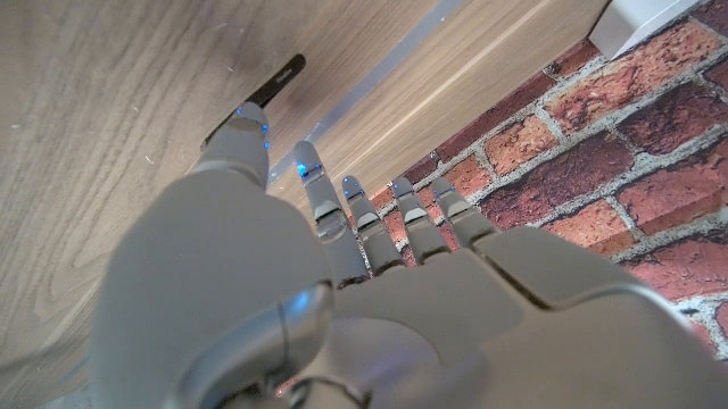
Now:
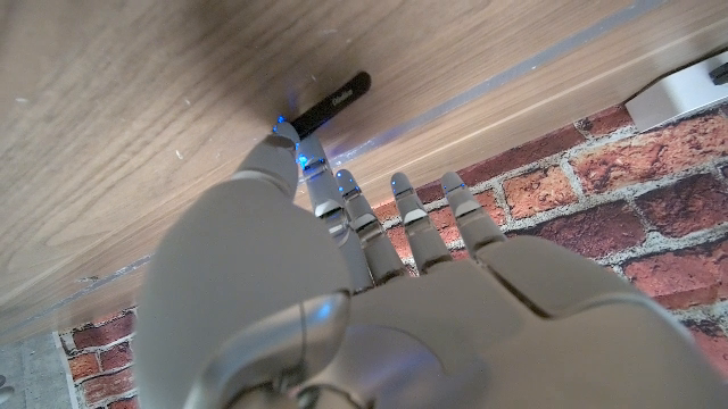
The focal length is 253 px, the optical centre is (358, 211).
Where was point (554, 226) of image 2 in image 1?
[539, 173]
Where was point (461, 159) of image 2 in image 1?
[434, 131]
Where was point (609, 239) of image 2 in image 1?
[596, 172]
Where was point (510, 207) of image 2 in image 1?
[493, 165]
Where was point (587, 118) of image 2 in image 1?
[555, 62]
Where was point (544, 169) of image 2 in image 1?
[520, 121]
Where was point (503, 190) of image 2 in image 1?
[484, 151]
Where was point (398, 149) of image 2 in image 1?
[355, 128]
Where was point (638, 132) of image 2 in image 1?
[608, 61]
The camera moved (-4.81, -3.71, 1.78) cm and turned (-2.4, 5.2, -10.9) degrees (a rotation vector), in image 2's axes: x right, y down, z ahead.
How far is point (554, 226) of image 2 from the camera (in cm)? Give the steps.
In image 1: (539, 173)
Lens distortion: small
Corrected for the turn = (539, 173) rotated by (2.4, -5.2, 10.9) degrees = (512, 196)
Parallax in x = 512 − 554 = -42 px
Pixels from centre = 512 − 358 = 154 px
Depth = (focal length × move right − pixels from centre × move ahead) / parallax = (253 × (-4.81) − 154 × 1.78) / (-42) = (-1216.93 − 274.12) / (-42) = -1491.05 / (-42) = 35.5 cm
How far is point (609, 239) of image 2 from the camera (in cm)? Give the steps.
In image 1: (596, 172)
Lens distortion: small
Corrected for the turn = (596, 172) rotated by (2.4, -5.2, 10.9) degrees = (561, 205)
Parallax in x = 561 − 609 = -48 px
Pixels from centre = 561 − 358 = 203 px
Depth = (focal length × move right − pixels from centre × move ahead) / parallax = (253 × (-4.81) − 203 × 1.78) / (-48) = (-1216.93 − 361.34) / (-48) = -1578.27 / (-48) = 32.9 cm
